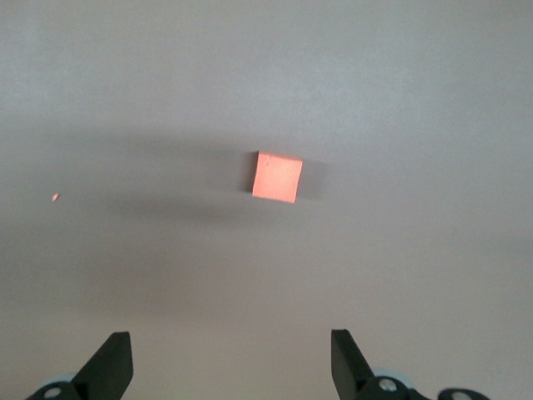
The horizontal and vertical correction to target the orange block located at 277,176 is 4.6 cm to the right and 7.3 cm up.
